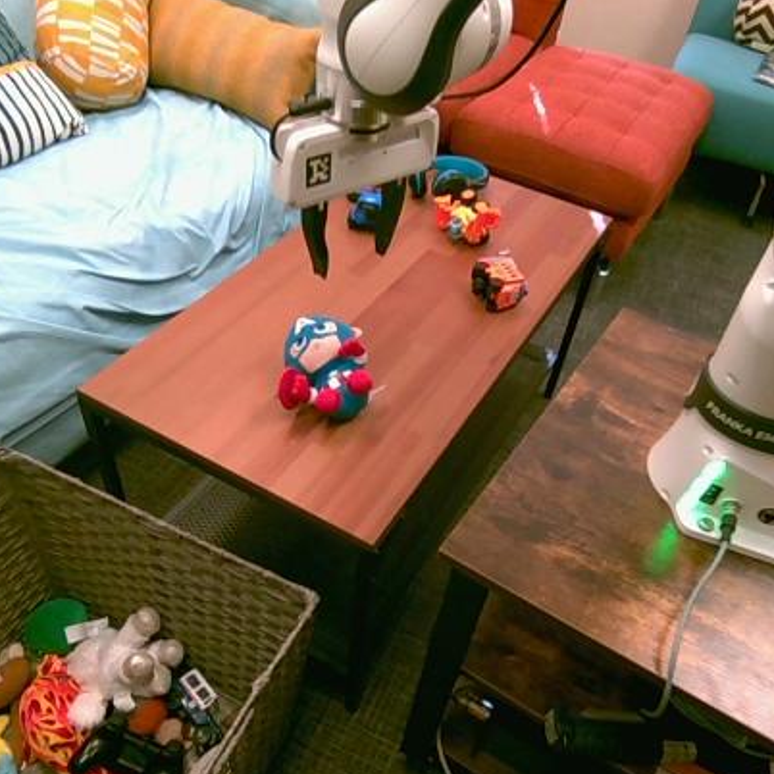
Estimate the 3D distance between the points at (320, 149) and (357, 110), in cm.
4.9
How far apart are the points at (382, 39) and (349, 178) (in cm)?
21.4
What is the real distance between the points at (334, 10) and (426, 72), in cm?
15.1
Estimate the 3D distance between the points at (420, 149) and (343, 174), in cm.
10.4
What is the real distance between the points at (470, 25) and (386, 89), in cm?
8.7
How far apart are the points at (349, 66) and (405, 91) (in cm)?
4.9
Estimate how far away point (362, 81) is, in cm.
59.4
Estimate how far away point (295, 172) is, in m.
0.728
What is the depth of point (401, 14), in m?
0.554
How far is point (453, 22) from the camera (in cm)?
54.9
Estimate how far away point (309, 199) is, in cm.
75.7
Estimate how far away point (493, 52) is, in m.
0.658
